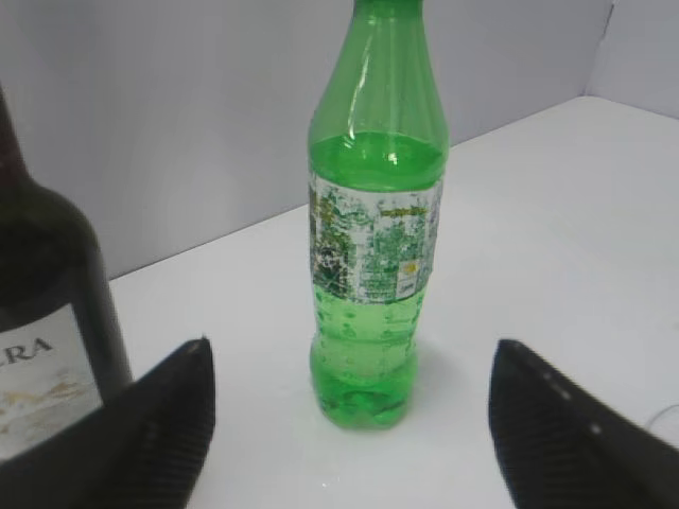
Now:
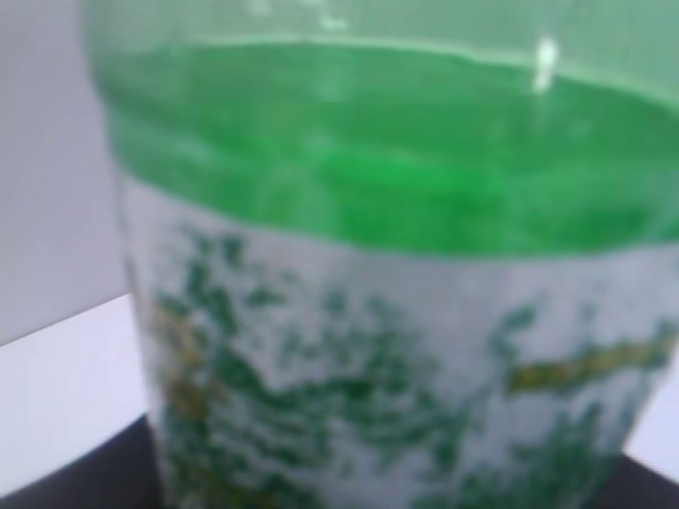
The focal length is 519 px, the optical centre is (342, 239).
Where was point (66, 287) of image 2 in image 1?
[218, 218]
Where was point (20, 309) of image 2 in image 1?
[196, 228]
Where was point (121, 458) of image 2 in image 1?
on the gripper
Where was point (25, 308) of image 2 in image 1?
[199, 228]
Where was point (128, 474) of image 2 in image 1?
on the gripper
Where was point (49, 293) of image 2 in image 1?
[210, 221]
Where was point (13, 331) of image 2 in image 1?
[193, 240]
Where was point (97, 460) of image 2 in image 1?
on the gripper
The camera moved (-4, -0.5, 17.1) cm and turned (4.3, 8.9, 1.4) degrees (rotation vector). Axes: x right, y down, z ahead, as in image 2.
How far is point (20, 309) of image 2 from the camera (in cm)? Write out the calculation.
In image 1: (196, 228)
Lens distortion: small
Corrected for the turn = (196, 228) rotated by (-4.3, -8.9, -1.4) degrees = (104, 272)
Parallax in x = 104 - 20 = 84 px
Pixels from centre = 104 - 342 = -238 px
Depth = (focal length * move right - pixels from centre * move ahead) / parallax = (519 * (-4) - (-238) * 17.1) / 84 = (-2076 - (-4069.8)) / 84 = 1993.8 / 84 = 23.7 cm
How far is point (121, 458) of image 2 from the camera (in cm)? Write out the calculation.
In image 1: it moves with the camera, so can't triangulate
Estimated depth: about 7.2 cm
